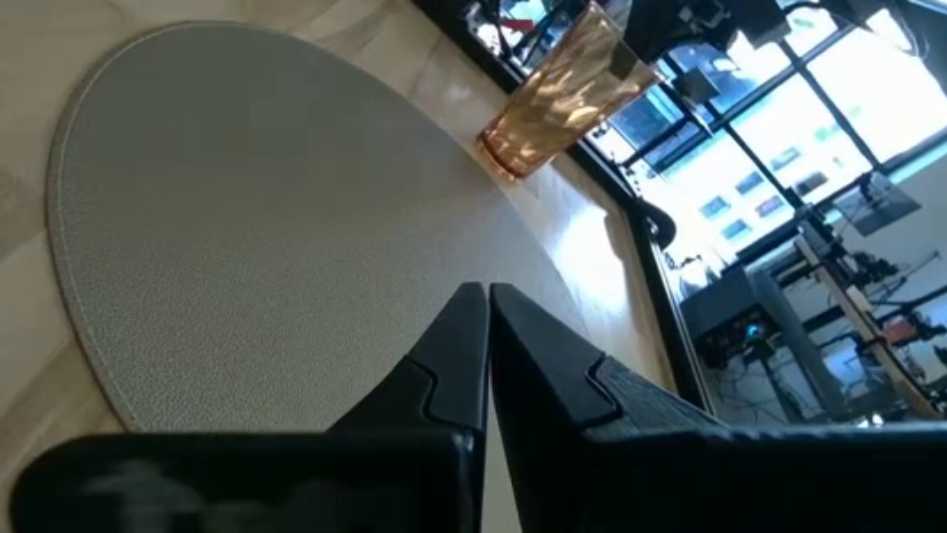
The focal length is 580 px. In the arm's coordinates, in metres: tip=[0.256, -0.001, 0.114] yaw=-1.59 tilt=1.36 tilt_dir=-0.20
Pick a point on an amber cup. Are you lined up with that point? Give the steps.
Amber cup: at (592, 77)
Where the gripper would land if it went straight down: below the picture
Offset right in the picture ≈ 0.160 m
Offset up in the picture ≈ 0.392 m
Picture right, in the arm's axes = (cos(yaw), sin(yaw)) = (cos(-1.59), sin(-1.59)) = (-0.019, -1.000)
Picture up, in the arm's axes = (-sin(yaw), cos(yaw)) = (1.000, -0.019)
Move = offset right · picture right + offset up · picture up = 0.160 · (-0.019, -1.000) + 0.392 · (1.000, -0.019) = (0.389, -0.167) m
Goal = tip + move = (0.256, -0.001) + (0.389, -0.167) = (0.645, -0.168) m
Length of the move = √(0.389² + (-0.167)²) = 0.423 m
Lined up (within 0.02 m)? 0.423 ≥ 0.02, so no
